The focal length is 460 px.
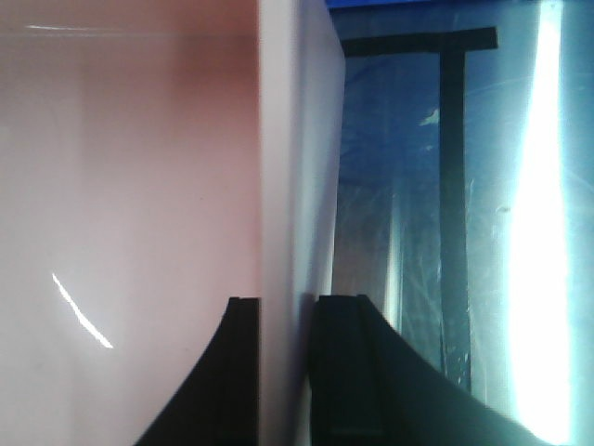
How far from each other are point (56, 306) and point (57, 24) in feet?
0.401

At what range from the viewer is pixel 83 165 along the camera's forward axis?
0.198 meters

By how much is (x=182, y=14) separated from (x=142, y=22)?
0.023 m

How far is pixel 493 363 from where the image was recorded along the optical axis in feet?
0.864

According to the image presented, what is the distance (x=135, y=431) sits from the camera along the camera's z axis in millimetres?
193

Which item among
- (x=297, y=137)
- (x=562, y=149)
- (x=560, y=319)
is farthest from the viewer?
(x=562, y=149)

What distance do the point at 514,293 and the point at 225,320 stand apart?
22.8 cm

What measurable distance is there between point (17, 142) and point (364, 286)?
0.668 ft

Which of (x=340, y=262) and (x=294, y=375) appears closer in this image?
(x=294, y=375)

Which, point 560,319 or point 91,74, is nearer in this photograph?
point 91,74

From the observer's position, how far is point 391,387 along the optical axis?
0.075 metres

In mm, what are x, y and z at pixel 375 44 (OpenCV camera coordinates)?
(59, -122, 344)

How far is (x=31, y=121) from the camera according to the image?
0.207 meters

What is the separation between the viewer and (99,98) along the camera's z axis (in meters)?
0.205

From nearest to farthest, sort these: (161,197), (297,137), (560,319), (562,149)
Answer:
(297,137), (161,197), (560,319), (562,149)

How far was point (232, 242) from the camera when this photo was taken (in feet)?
0.642

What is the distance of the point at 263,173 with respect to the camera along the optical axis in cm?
7.4

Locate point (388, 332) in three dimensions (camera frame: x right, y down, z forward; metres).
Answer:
(0.019, 0.025, 0.093)

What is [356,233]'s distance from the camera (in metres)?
0.302

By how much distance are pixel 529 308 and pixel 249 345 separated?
0.233m

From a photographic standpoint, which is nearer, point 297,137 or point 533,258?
point 297,137

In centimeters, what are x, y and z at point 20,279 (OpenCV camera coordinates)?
(-11.5, 3.0, 19.3)

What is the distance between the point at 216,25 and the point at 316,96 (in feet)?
0.347
